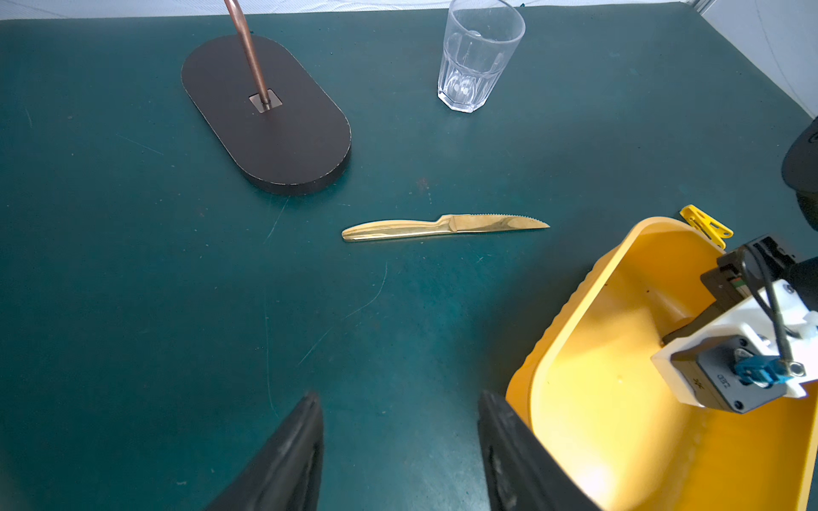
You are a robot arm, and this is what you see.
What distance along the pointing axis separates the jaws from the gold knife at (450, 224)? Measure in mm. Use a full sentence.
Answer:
The gripper's remaining advance to be level with the gold knife at (450, 224) is 209mm.
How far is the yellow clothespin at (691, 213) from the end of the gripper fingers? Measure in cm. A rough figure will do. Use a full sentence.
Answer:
The yellow clothespin at (691, 213) sits 43cm from the gripper's fingertips.
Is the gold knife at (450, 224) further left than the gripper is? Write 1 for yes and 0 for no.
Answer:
0
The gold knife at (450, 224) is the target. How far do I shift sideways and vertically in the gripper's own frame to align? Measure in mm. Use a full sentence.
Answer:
Aligning the claw with the gold knife at (450, 224) in gripper coordinates takes 46mm to the right and 22mm down.
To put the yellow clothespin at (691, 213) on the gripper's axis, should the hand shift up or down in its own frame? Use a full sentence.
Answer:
To aim directly at the yellow clothespin at (691, 213), the end effector must shift, in its own frame, down.
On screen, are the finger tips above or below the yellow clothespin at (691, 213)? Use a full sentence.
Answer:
In the picture, the finger tips are below the yellow clothespin at (691, 213).
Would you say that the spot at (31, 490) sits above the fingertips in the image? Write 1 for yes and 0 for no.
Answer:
0.
